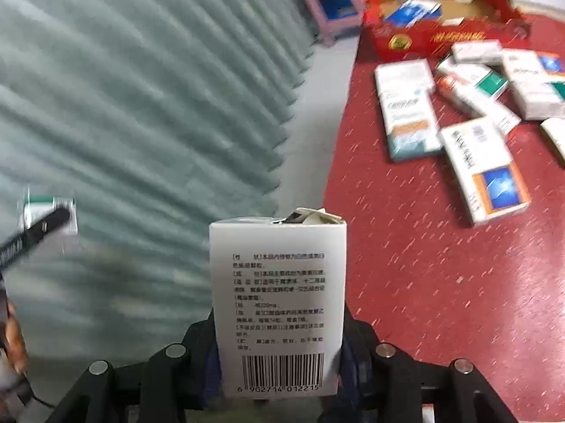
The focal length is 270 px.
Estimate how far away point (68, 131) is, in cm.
44.5
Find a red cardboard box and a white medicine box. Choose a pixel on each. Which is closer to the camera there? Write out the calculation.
Red cardboard box: at (433, 39), depth ≈ 30.3 cm
White medicine box: at (277, 276), depth ≈ 8.9 cm
Compare the depths: 8.9 < 30.3
Closer to the camera: white medicine box
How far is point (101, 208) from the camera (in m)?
0.55
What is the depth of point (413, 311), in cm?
26.9
